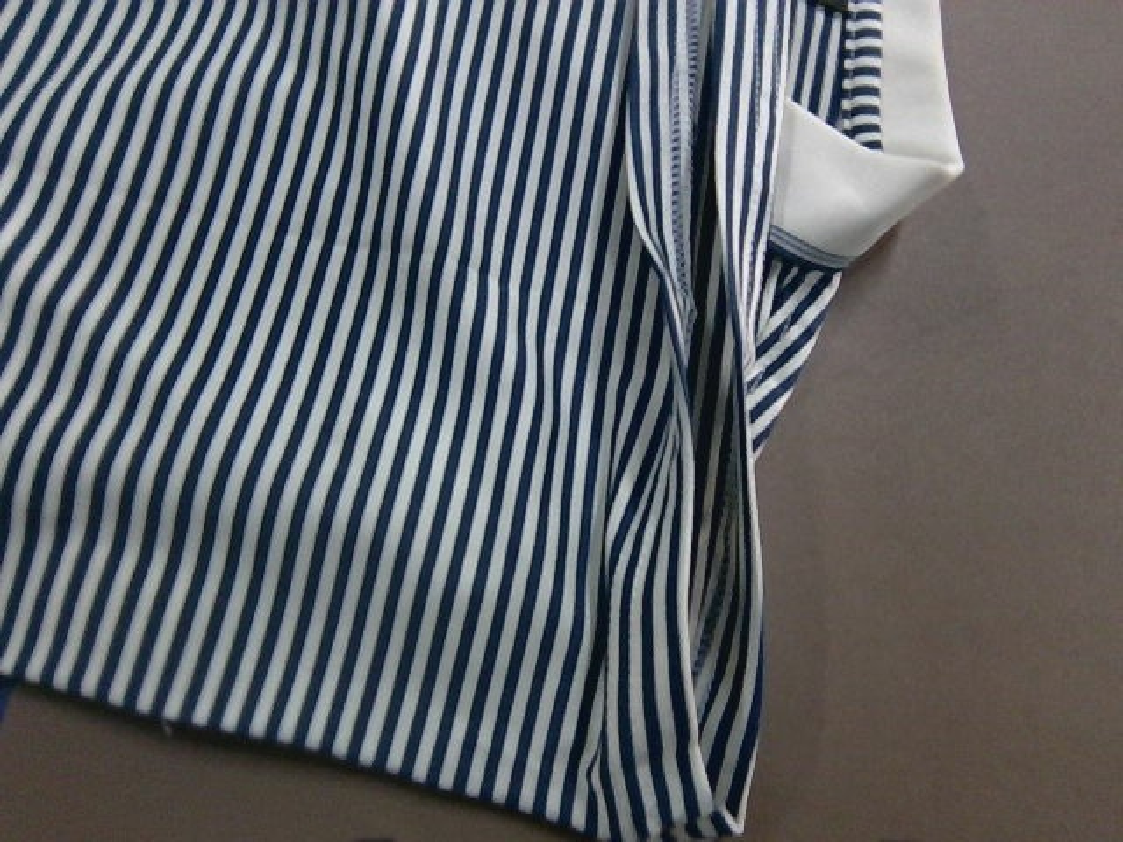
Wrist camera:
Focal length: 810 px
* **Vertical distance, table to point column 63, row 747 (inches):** 0
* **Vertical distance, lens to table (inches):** 8
